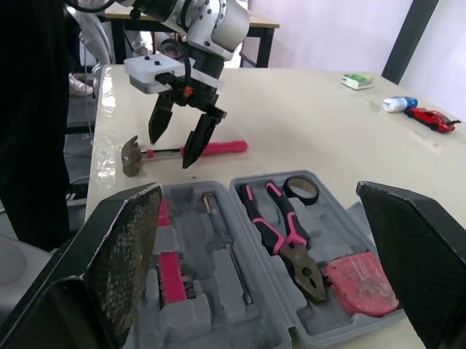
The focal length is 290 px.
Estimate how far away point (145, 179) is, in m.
0.362
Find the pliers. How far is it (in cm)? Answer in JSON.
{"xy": [292, 249], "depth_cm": 27.4}
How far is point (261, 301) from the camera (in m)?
0.234
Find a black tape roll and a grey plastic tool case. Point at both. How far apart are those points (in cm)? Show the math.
Black tape roll: pixel (306, 185), depth ≈ 36.0 cm
Grey plastic tool case: pixel (214, 320), depth ≈ 22.3 cm
Difference across the image ≈ 14.7 cm
Depth difference = 36.0 - 22.3 = 13.7 cm
Distance = √(difference across the image² + depth difference²) = √(14.7² + 13.7²) = 20.1 cm
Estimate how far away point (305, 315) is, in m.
0.232
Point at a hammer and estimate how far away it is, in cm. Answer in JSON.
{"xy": [132, 154], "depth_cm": 37.5}
